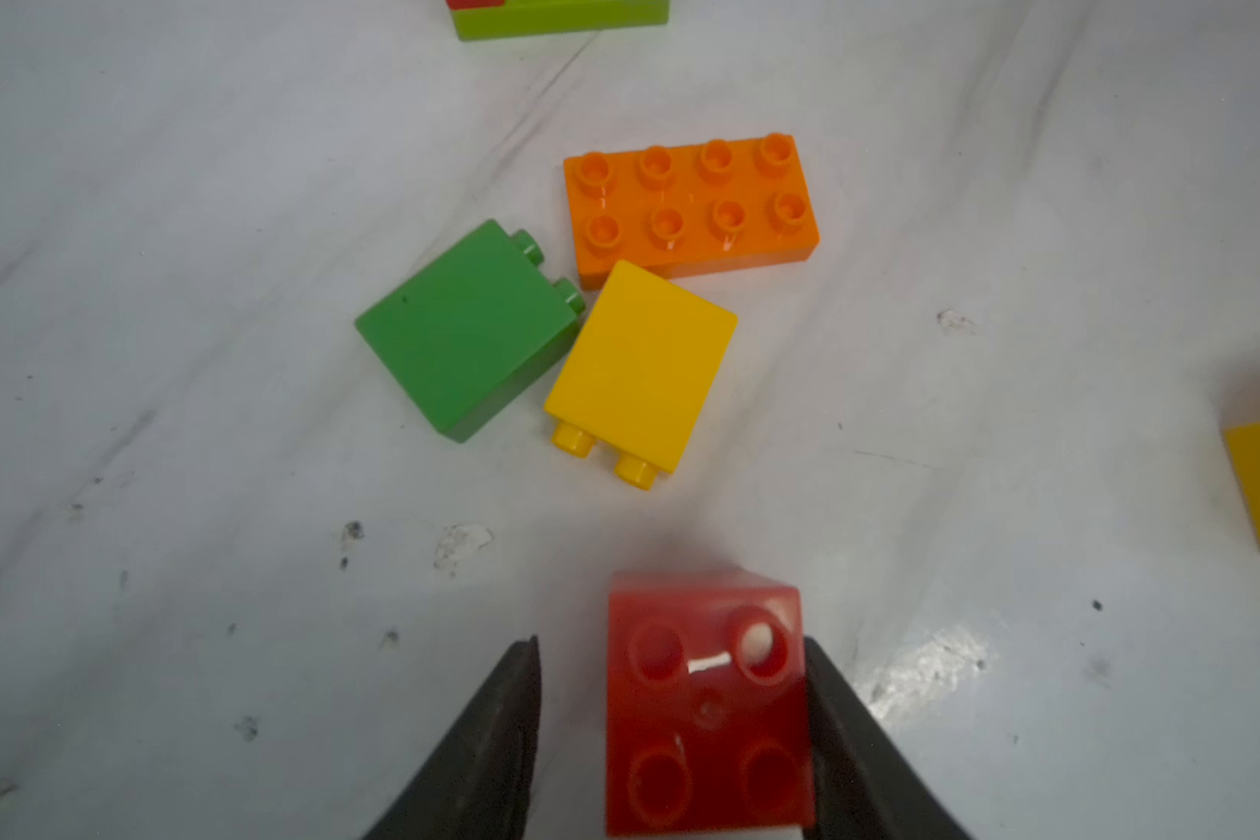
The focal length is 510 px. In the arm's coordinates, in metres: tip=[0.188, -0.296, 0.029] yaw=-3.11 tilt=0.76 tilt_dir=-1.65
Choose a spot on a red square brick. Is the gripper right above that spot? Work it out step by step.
Red square brick: pixel (705, 710)
Where the gripper would land: (666, 669)
Error right in the image: about 0.005 m
Error up in the image: about -0.002 m
Image right, in the arm's axes = (cos(yaw), sin(yaw)) = (cos(-3.11), sin(-3.11)) = (-1.000, -0.032)
Image up, in the arm's axes = (-sin(yaw), cos(yaw)) = (0.032, -1.000)
Move = error right * image right + error up * image up = 0.005 * (-1.000, -0.032) + (-0.002) * (0.032, -1.000) = (-0.005, 0.002) m
Target = tip + move = (0.188, -0.296) + (-0.005, 0.002) = (0.183, -0.294) m
Length of the move = sqrt((-0.005)^2 + 0.002^2) = 0.005 m
Lined up (within 0.02 m)? 0.005 < 0.02, so yes
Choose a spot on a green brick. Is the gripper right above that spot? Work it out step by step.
Green brick: pixel (467, 331)
Where the gripper would land: (666, 669)
Error right in the image: about -0.043 m
Error up in the image: about 0.063 m
Image right, in the arm's axes = (cos(yaw), sin(yaw)) = (cos(-3.11), sin(-3.11)) = (-1.000, -0.032)
Image up, in the arm's axes = (-sin(yaw), cos(yaw)) = (0.032, -1.000)
Move = error right * image right + error up * image up = -0.043 * (-1.000, -0.032) + 0.063 * (0.032, -1.000) = (0.045, -0.062) m
Target = tip + move = (0.188, -0.296) + (0.045, -0.062) = (0.233, -0.358) m
Length of the move = sqrt(0.045^2 + (-0.062)^2) = 0.077 m
Lined up (within 0.02 m)? 0.077 >= 0.02, so no
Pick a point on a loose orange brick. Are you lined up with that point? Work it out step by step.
Loose orange brick: pixel (693, 203)
Where the gripper would land: (666, 669)
Error right in the image: about 0.009 m
Error up in the image: about 0.099 m
Image right, in the arm's axes = (cos(yaw), sin(yaw)) = (cos(-3.11), sin(-3.11)) = (-1.000, -0.032)
Image up, in the arm's axes = (-sin(yaw), cos(yaw)) = (0.032, -1.000)
Move = error right * image right + error up * image up = 0.009 * (-1.000, -0.032) + 0.099 * (0.032, -1.000) = (-0.006, -0.099) m
Target = tip + move = (0.188, -0.296) + (-0.006, -0.099) = (0.182, -0.395) m
Length of the move = sqrt((-0.006)^2 + (-0.099)^2) = 0.099 m
Lined up (within 0.02 m)? 0.099 >= 0.02, so no
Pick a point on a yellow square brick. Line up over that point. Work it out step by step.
Yellow square brick: pixel (642, 365)
Where the gripper would land: (666, 669)
Error right in the image: about -0.004 m
Error up in the image: about 0.057 m
Image right, in the arm's axes = (cos(yaw), sin(yaw)) = (cos(-3.11), sin(-3.11)) = (-1.000, -0.032)
Image up, in the arm's axes = (-sin(yaw), cos(yaw)) = (0.032, -1.000)
Move = error right * image right + error up * image up = -0.004 * (-1.000, -0.032) + 0.057 * (0.032, -1.000) = (0.006, -0.057) m
Target = tip + move = (0.188, -0.296) + (0.006, -0.057) = (0.194, -0.353) m
Length of the move = sqrt(0.006^2 + (-0.057)^2) = 0.057 m
Lined up to begin with (within 0.02 m)? 0.057 >= 0.02, so no
